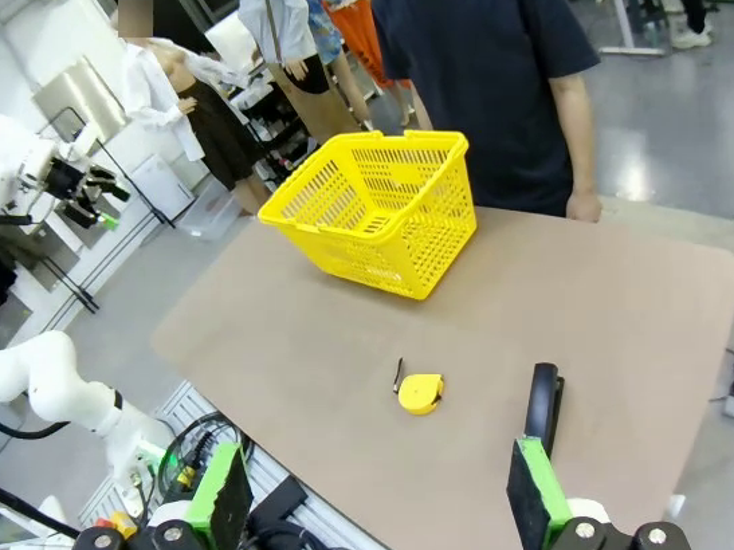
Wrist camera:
Q: The surface at x=103, y=154 is how far from the camera?
[a] 405 cm
[b] 207 cm
A: a
Q: How far from the camera would you say the surface at x=165, y=70 is?
[a] 225 cm
[b] 735 cm
[c] 407 cm
[d] 1329 cm
A: a
Q: Note to self: check how much farther the surface at x=357, y=175 is from the camera than the surface at x=625, y=409.
[a] 48 cm
[b] 69 cm
[c] 34 cm
[d] 97 cm
A: a
Q: Please give distance of the surface at x=171, y=222 from the surface at x=103, y=154.
[a] 95 cm
[b] 440 cm
[c] 44 cm
[d] 204 cm
A: a
Q: From this vantage point, how far off is the surface at x=557, y=443?
[a] 54 cm
[b] 86 cm
A: a
Q: closer one? the surface at x=689, y=326 / the surface at x=171, y=222
[a] the surface at x=171, y=222
[b] the surface at x=689, y=326
A: b
Q: The surface at x=689, y=326 from the surface at x=357, y=175, distance?
[a] 35 cm
[b] 70 cm
A: b
